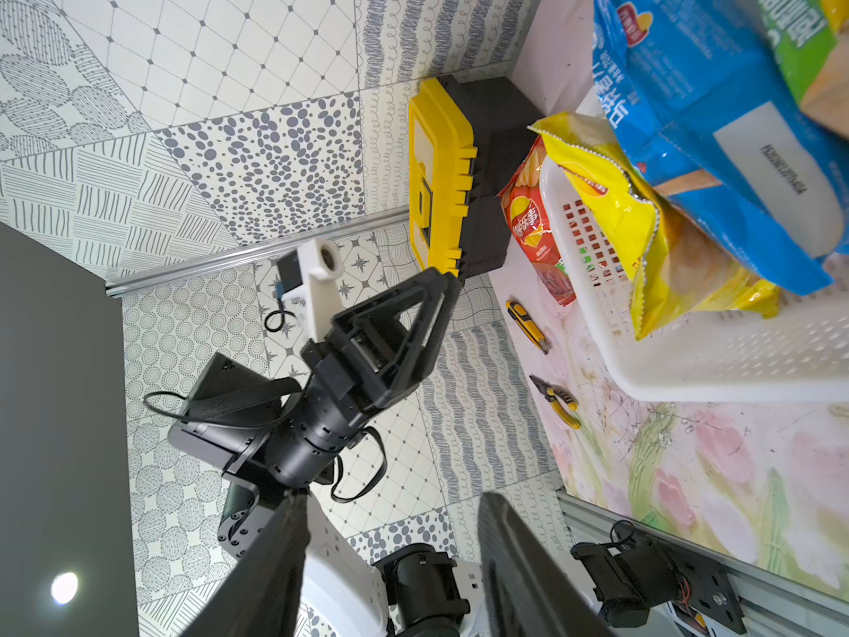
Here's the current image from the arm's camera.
> Report the distance the white basket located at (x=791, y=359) lies ahead of the fingertips along the gripper's heading. [inches] Round it.
6in
